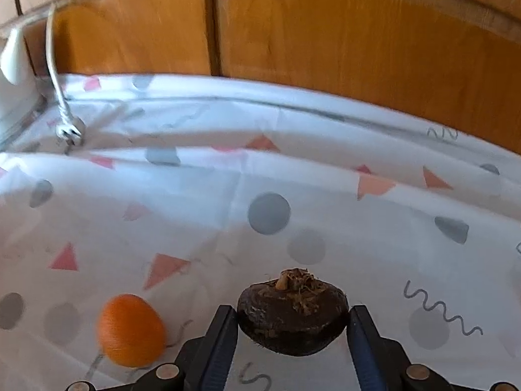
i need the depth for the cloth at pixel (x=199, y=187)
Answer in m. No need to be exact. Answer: approximately 0.22 metres
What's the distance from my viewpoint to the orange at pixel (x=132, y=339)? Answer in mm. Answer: approximately 132 millimetres
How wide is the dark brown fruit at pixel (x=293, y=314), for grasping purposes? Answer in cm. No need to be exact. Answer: approximately 4 centimetres
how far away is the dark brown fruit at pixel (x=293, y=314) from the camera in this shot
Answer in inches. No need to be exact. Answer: approximately 4 inches
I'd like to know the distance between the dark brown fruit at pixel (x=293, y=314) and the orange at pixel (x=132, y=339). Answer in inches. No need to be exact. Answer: approximately 3 inches
